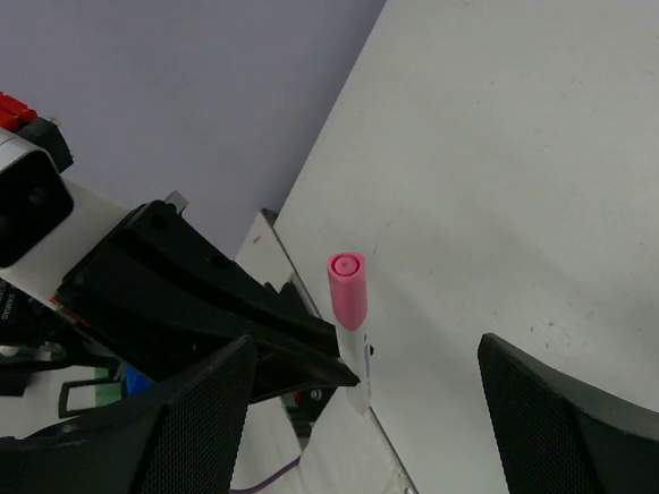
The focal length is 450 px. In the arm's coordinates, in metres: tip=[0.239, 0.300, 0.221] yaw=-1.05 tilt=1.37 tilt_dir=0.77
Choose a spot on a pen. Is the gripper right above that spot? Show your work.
Pen: at (348, 297)
Where the gripper would land: (633, 386)
Error right in the picture ≈ -0.009 m
Error up in the picture ≈ 0.014 m
Picture right, in the arm's axes = (cos(yaw), sin(yaw)) = (cos(-1.05), sin(-1.05)) = (0.498, -0.867)
Picture up, in the arm's axes = (-sin(yaw), cos(yaw)) = (0.867, 0.498)
Move = error right * picture right + error up * picture up = -0.009 * (0.498, -0.867) + 0.014 * (0.867, 0.498) = (0.008, 0.015) m
New position = tip + move = (0.239, 0.300) + (0.008, 0.015) = (0.247, 0.315) m
Distance to move = sqrt(0.008^2 + 0.015^2) = 0.017 m
Lined up (within 0.02 m)? 0.017 < 0.02, so yes
